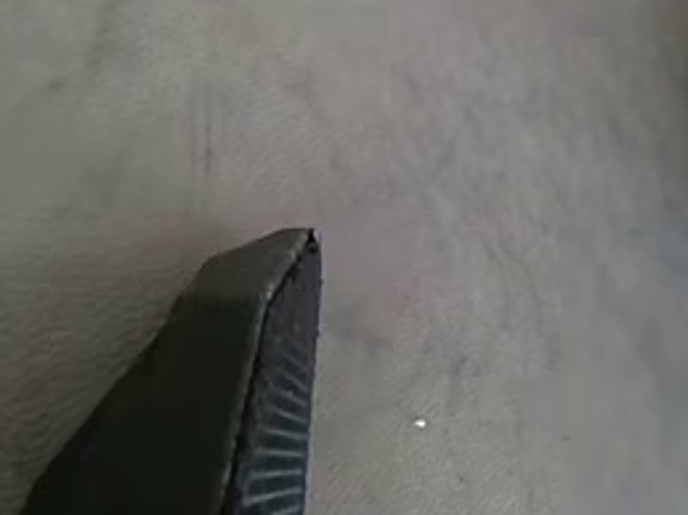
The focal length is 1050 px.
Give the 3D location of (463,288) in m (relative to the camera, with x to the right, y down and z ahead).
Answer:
(0.015, 0.004, 0.129)

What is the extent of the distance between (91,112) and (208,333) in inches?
0.92

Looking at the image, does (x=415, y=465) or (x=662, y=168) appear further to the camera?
(x=662, y=168)

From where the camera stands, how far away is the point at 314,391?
0.343 feet

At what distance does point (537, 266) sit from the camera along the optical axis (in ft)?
0.47

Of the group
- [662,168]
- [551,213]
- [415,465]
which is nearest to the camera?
[415,465]

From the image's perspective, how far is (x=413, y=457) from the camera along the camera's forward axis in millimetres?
113

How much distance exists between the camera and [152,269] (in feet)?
0.30

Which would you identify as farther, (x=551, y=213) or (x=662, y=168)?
(x=662, y=168)

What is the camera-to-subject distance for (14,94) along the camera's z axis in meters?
0.09

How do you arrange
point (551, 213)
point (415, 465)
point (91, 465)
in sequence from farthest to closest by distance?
point (551, 213) > point (415, 465) > point (91, 465)

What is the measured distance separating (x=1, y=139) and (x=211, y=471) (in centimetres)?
3.4

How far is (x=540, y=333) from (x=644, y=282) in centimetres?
3.6

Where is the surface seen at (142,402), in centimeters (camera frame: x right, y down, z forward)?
(-1.5, 1.1, 7.9)

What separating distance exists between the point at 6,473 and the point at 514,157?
9.0cm

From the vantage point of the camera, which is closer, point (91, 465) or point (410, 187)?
point (91, 465)

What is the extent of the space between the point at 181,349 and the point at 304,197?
0.03 m

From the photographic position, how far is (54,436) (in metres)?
0.08

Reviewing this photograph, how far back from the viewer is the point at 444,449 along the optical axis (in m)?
0.12

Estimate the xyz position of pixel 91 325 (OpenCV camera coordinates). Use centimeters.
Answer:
(-2.0, 0.5, 8.6)

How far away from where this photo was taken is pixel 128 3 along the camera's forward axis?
9.9 centimetres

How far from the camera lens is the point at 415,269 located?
12.3 centimetres
